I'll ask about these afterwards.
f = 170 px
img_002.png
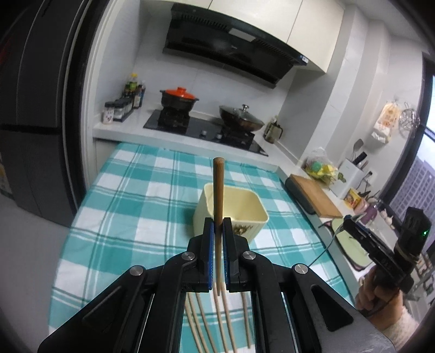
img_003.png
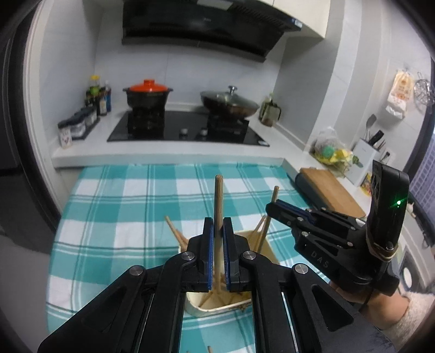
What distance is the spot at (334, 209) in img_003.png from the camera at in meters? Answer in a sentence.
Seen from the camera, the spot at (334, 209) in img_003.png lies at a depth of 0.470 metres.
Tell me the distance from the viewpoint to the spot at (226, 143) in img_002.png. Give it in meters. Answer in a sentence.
The estimated depth of the spot at (226, 143) in img_002.png from the camera is 0.930 metres.
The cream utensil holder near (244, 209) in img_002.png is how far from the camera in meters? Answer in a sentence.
The distance between the camera and the cream utensil holder near (244, 209) in img_002.png comes out to 0.490 metres.
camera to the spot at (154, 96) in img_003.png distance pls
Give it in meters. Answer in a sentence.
The picture puts the spot at (154, 96) in img_003.png at a depth of 0.635 metres.
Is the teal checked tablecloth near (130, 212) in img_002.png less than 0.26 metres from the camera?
nope
